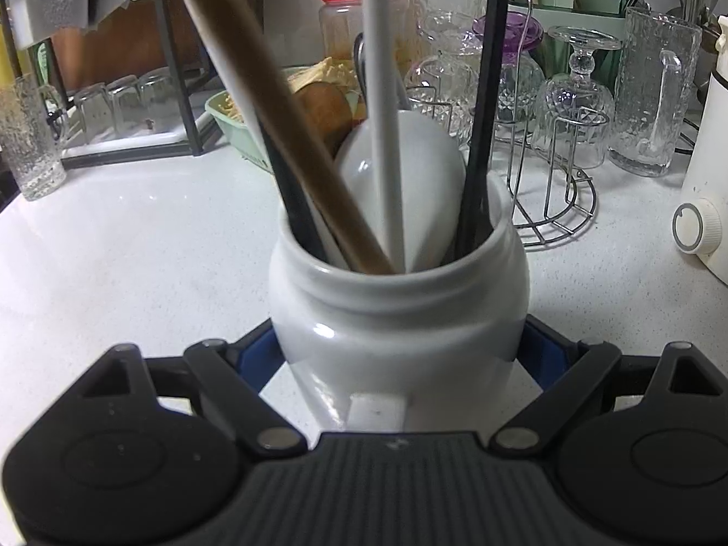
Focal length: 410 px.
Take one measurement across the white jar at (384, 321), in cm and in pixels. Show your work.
Real span ~ 6.6 cm
Edge pixels: (279, 341), (528, 294)
Span in pixels = sqrt((528 - 279)**2 + (341 - 294)**2) = 253 px
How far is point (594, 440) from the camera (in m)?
0.05
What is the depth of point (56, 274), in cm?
26.4
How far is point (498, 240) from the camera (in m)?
0.09
